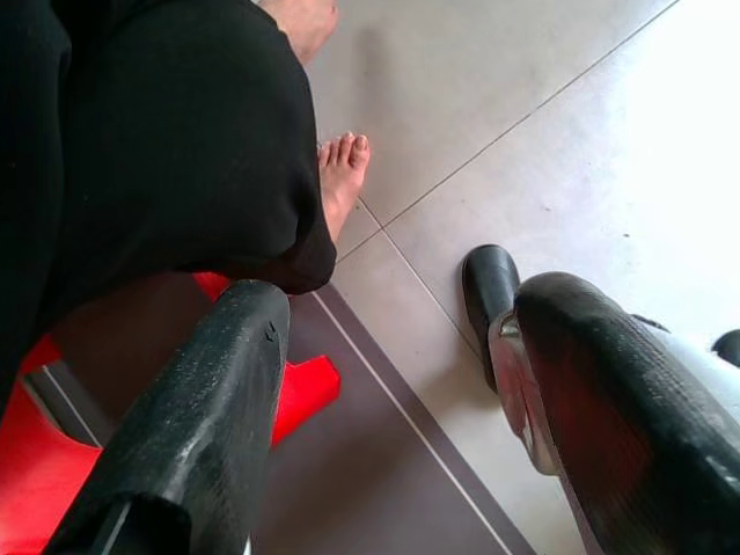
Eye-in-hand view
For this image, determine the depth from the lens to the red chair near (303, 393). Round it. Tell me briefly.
Close to 58 centimetres.
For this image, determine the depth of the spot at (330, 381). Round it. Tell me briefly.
Close to 64 centimetres.
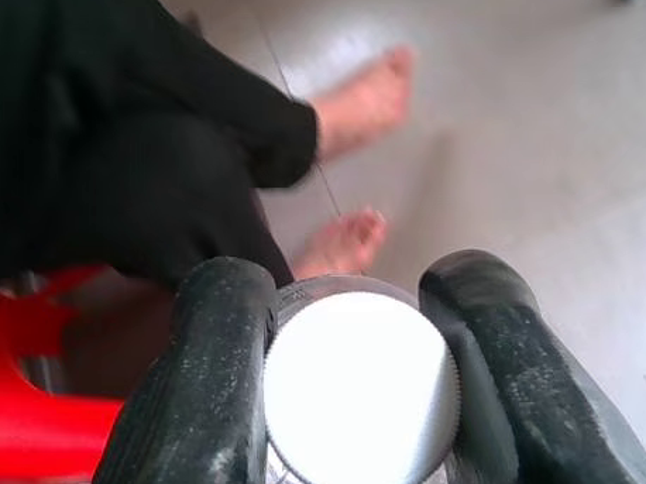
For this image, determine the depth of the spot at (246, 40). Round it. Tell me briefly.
Close to 97 centimetres.
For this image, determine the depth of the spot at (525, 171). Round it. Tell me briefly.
Close to 74 centimetres.
